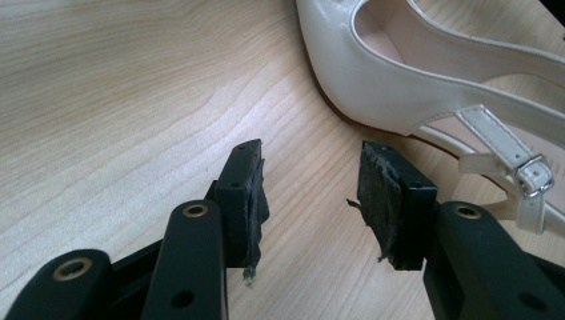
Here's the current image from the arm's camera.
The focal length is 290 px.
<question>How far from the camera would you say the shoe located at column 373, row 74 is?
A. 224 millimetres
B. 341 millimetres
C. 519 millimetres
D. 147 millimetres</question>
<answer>D</answer>
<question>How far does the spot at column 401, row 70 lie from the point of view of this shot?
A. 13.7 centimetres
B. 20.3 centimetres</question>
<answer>A</answer>
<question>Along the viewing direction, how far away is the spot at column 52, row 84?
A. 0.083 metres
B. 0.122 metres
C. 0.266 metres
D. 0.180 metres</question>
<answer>B</answer>
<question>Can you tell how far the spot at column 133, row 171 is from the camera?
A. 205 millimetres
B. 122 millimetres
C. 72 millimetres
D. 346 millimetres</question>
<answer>B</answer>
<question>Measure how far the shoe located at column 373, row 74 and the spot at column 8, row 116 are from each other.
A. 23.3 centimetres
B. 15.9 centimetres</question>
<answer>B</answer>
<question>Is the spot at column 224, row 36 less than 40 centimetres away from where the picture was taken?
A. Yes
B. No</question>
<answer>A</answer>
